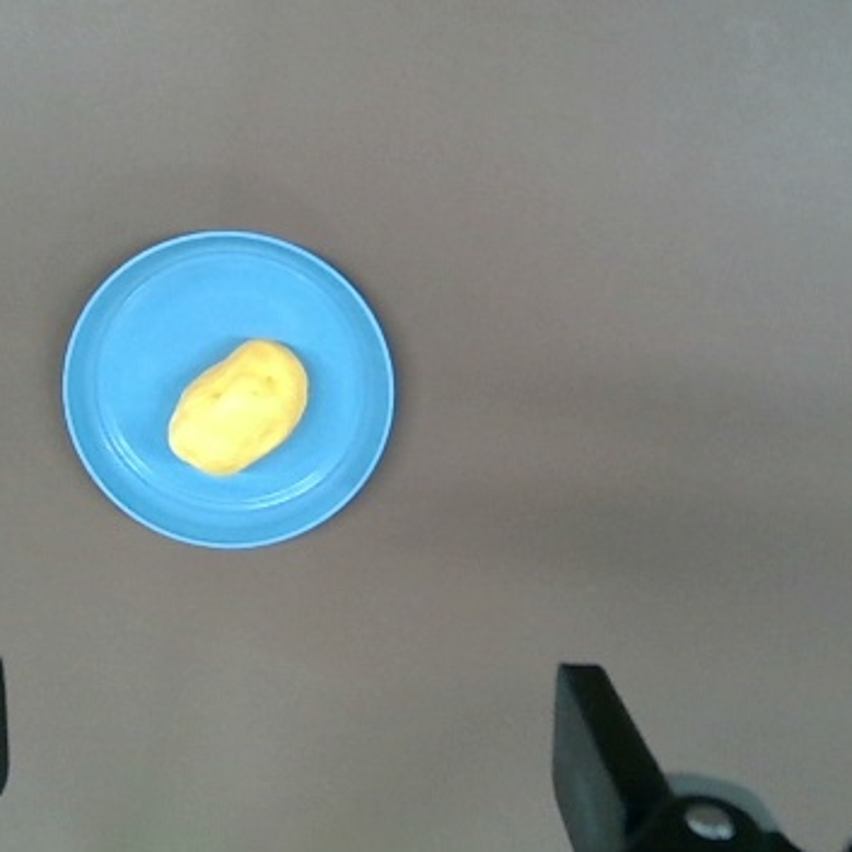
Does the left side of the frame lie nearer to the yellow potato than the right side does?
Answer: yes
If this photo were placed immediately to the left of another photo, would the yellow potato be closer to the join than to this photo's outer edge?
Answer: no
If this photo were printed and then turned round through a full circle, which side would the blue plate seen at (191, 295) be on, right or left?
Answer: left
